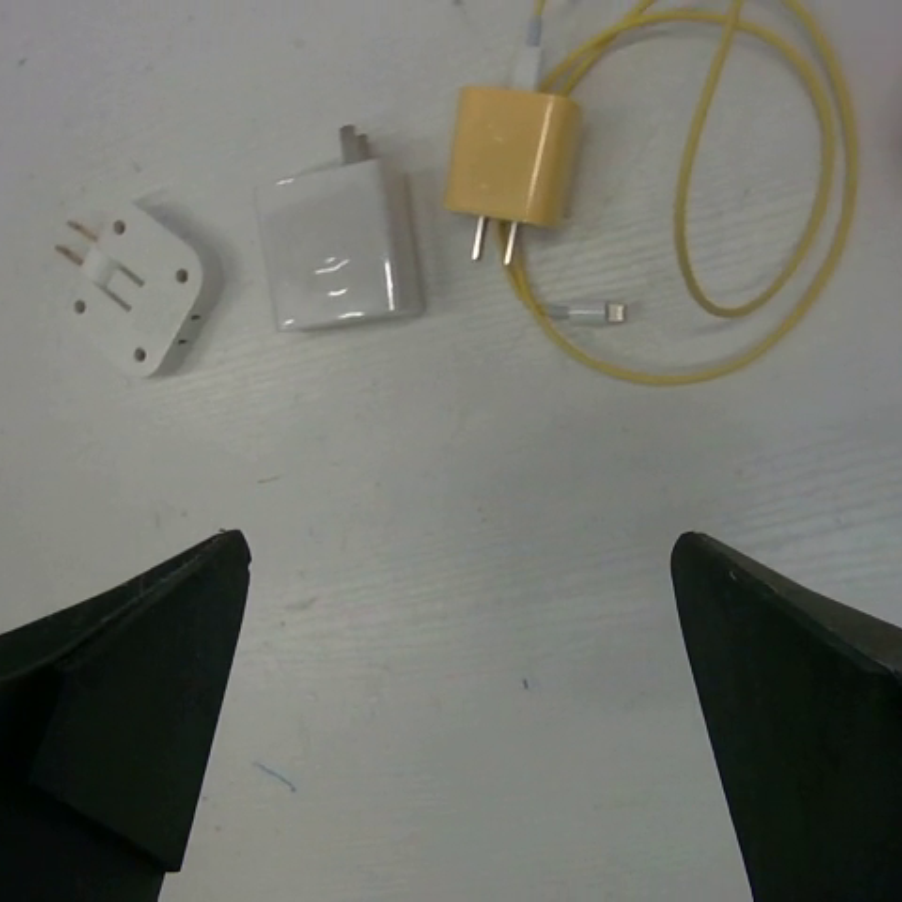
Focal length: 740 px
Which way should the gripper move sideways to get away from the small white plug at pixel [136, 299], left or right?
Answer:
right
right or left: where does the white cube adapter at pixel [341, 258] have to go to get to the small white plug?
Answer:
left
